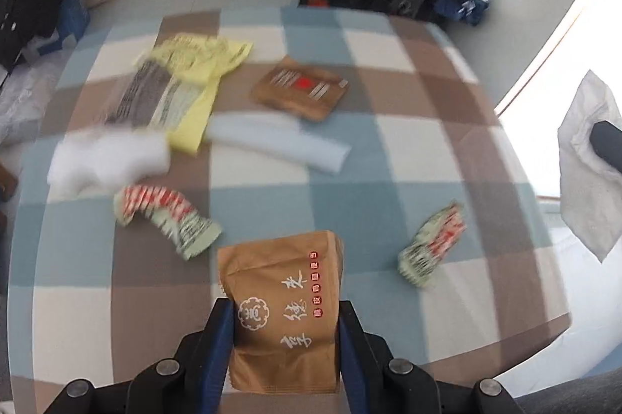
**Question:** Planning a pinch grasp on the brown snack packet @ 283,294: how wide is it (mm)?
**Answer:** 36 millimeters

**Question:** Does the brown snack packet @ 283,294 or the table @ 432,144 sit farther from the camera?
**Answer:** the table

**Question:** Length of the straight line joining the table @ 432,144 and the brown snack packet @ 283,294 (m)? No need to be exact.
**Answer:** 0.19 meters

